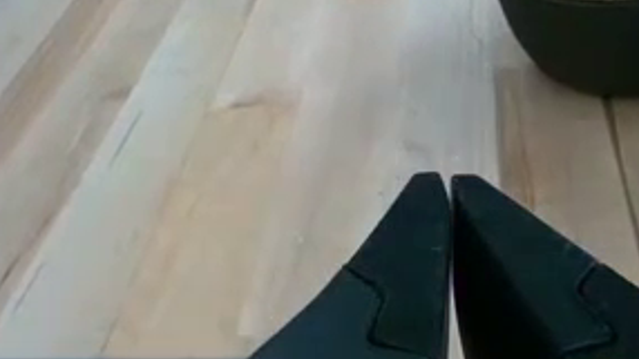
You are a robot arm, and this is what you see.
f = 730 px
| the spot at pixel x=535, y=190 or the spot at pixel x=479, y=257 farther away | spot at pixel x=535, y=190 |
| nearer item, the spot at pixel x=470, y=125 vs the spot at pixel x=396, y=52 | spot at pixel x=470, y=125 |
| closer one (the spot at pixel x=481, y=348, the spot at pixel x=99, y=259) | spot at pixel x=481, y=348 |
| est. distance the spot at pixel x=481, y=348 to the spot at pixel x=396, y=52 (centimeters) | 27.1 |
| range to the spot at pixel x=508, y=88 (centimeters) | 30.8 |
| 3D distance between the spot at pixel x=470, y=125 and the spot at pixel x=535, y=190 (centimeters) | 4.6 |
